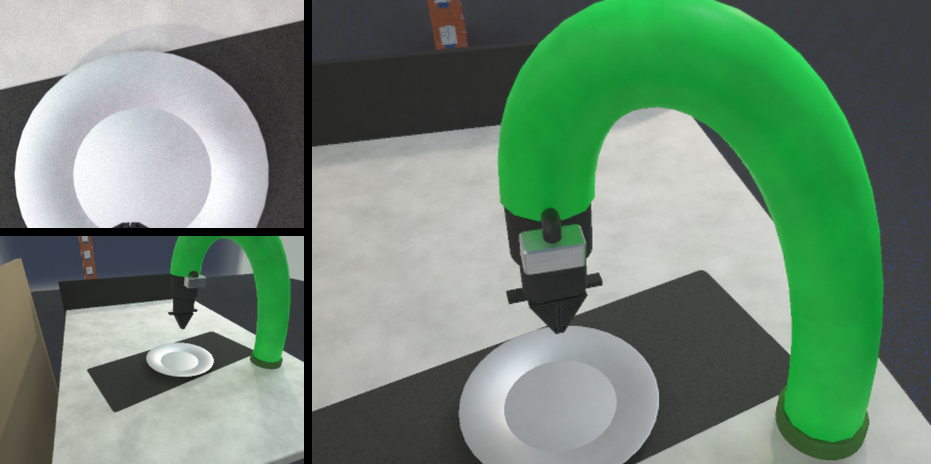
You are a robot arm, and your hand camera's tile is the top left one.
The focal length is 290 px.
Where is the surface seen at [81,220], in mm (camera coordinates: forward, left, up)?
(243, 61, -91)

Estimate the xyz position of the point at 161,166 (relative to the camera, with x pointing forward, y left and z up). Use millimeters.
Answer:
(244, -9, -45)

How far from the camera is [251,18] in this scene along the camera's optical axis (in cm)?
24.4

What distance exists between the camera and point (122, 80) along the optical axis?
0.232 meters

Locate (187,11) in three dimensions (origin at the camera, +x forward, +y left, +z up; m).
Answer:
(0.243, -0.029, 0.084)

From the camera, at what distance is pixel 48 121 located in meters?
0.231

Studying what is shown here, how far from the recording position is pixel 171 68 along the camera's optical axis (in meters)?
0.231

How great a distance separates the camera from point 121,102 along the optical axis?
0.238m

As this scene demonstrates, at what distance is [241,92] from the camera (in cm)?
24.6

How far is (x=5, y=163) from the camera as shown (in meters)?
0.245

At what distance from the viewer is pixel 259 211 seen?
0.237 metres

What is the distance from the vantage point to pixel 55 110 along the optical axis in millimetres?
231
